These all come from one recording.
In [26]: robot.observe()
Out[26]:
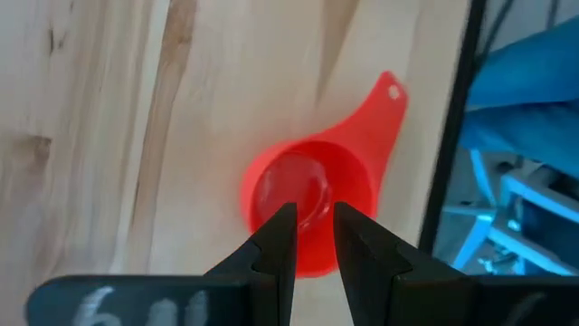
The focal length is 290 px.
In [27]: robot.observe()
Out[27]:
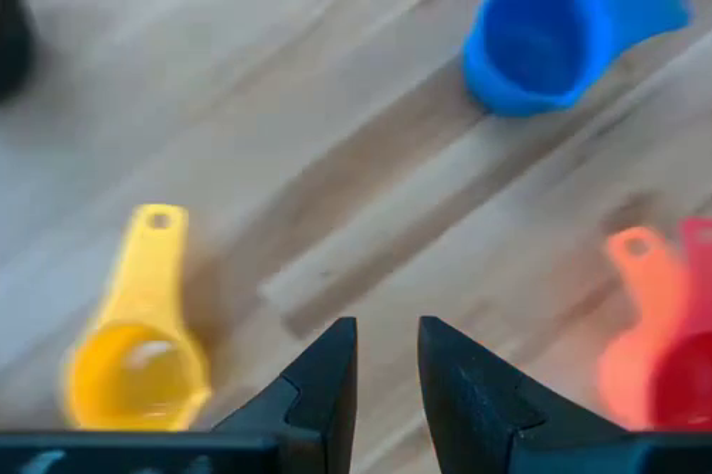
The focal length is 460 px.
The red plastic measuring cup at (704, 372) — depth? Roughly 27.1 cm.
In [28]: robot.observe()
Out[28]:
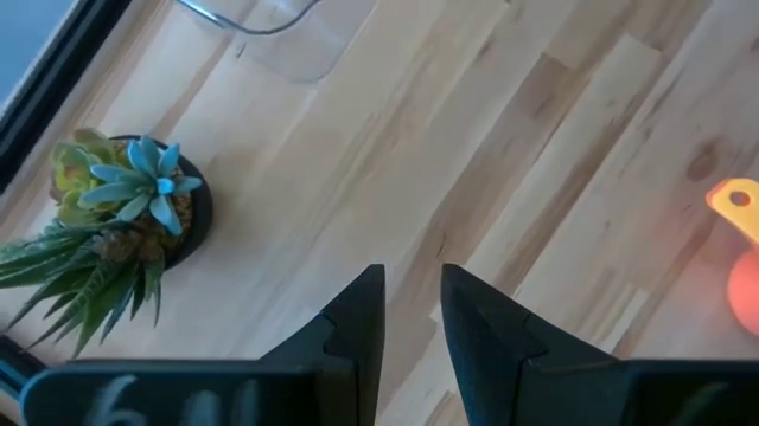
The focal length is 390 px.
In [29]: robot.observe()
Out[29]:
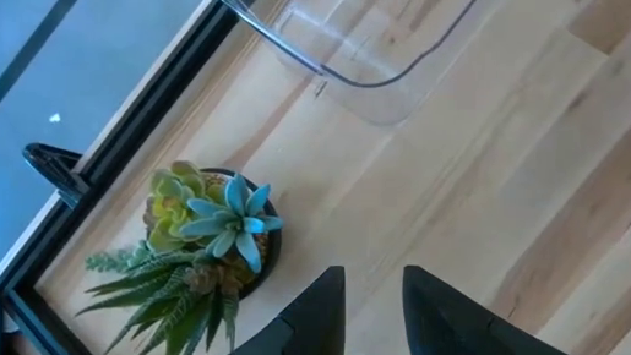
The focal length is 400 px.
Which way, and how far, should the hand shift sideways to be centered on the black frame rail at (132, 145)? Left 20.7 cm.
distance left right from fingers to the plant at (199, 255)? Left 9.7 cm.
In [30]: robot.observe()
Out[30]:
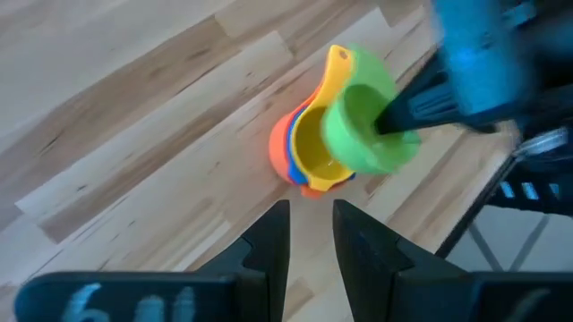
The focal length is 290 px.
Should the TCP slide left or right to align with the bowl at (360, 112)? Right.
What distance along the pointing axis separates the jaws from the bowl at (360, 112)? Roughly 12.5 cm.
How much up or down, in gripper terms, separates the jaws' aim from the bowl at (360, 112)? Up 1.7 cm.
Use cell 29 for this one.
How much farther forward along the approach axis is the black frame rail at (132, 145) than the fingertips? Roughly 27.1 cm.
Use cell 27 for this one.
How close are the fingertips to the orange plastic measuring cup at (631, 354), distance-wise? Roughly 23.0 cm.
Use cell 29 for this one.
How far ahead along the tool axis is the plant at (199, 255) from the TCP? Roughly 12.1 cm.
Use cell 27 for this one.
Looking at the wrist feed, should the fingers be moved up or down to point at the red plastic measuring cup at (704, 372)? Down.
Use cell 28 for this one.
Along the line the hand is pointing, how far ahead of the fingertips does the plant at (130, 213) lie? Roughly 11.1 cm.
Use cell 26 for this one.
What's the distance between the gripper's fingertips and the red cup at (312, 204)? Roughly 10.4 cm.
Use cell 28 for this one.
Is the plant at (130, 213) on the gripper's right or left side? Left.
